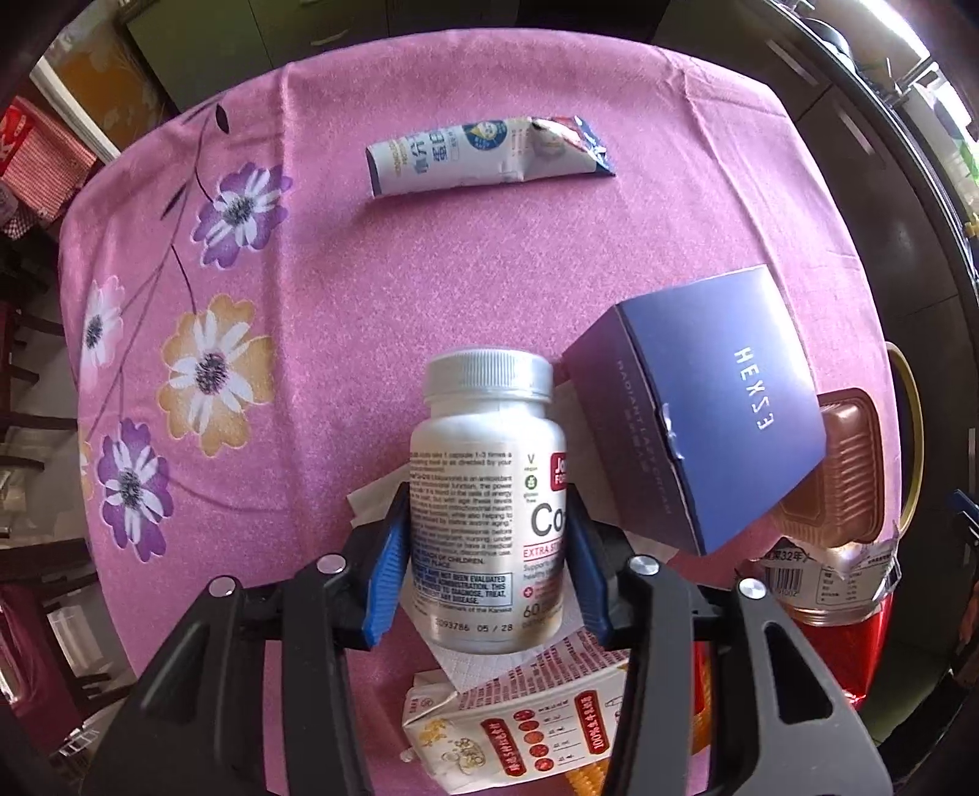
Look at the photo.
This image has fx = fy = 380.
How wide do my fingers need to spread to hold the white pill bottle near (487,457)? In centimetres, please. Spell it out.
four centimetres
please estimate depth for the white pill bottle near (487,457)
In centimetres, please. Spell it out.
nine centimetres
